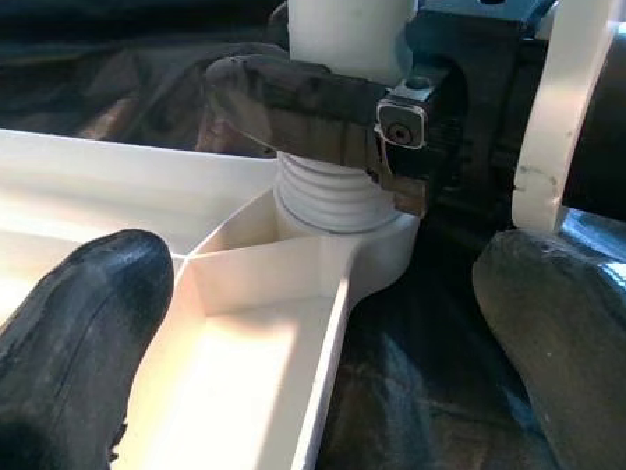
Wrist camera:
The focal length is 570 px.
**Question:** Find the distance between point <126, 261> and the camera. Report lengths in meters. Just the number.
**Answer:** 0.084

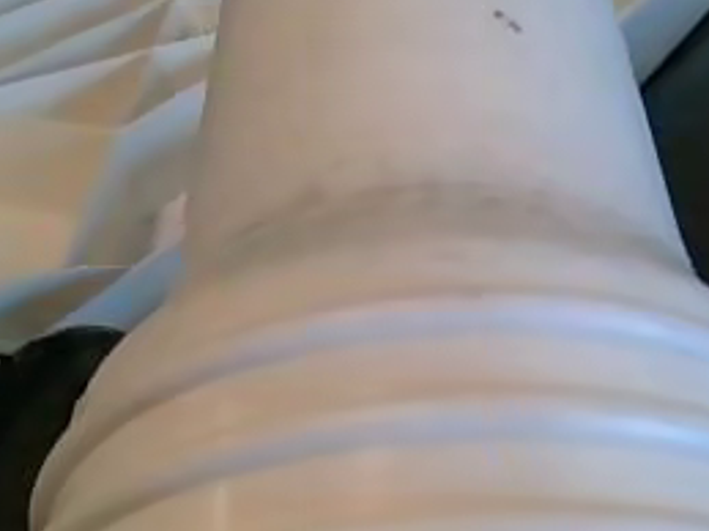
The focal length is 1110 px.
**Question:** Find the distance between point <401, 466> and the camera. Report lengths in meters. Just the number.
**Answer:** 0.056

